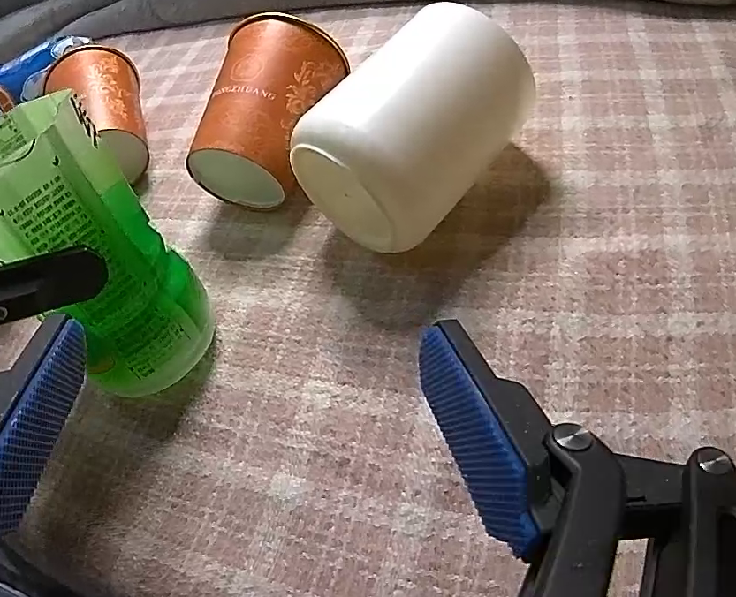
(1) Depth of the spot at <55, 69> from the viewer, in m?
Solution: Maybe 0.288 metres.
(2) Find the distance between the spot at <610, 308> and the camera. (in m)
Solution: 0.201 metres.
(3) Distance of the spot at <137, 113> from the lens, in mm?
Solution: I'd say 292 millimetres.
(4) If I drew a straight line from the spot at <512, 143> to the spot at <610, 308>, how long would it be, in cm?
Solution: I get 10.2 centimetres.
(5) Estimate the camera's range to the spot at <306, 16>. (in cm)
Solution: About 37.3 centimetres from the camera.
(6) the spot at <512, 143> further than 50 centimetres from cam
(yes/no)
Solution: No
